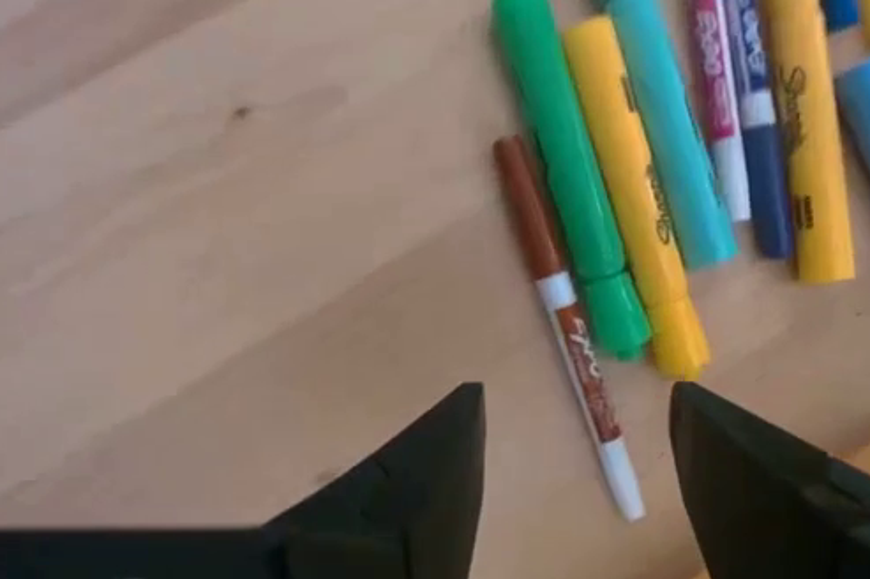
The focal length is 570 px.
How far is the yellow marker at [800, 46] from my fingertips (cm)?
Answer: Distance is 16.2 cm.
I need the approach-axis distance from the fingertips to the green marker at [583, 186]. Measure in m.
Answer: Approximately 0.090 m.
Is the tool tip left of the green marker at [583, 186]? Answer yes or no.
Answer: Yes
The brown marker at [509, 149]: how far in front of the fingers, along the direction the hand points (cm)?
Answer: I'd say 9.8 cm.
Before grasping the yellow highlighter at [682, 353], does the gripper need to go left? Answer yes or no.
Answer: No
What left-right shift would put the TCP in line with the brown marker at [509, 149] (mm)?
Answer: For the brown marker at [509, 149]: 12 mm left.
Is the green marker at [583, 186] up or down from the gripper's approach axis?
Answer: You'd move up.
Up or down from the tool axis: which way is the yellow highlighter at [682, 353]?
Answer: The gripper should go down.
